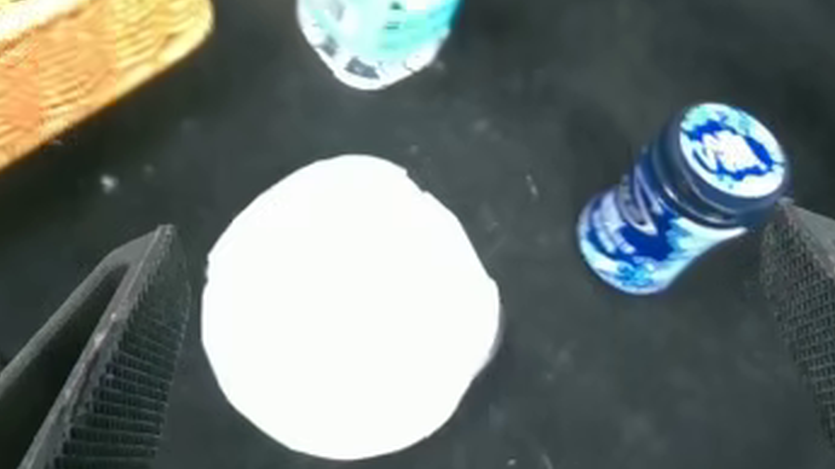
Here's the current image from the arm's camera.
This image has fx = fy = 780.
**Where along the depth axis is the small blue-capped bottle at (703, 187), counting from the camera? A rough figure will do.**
about 27 cm

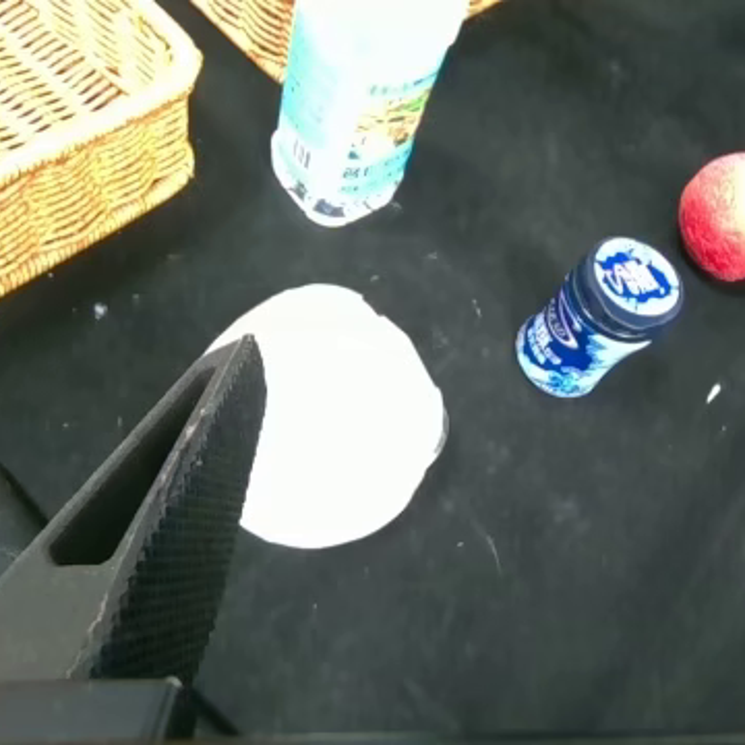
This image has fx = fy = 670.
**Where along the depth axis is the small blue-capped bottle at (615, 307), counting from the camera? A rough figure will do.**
about 28 cm

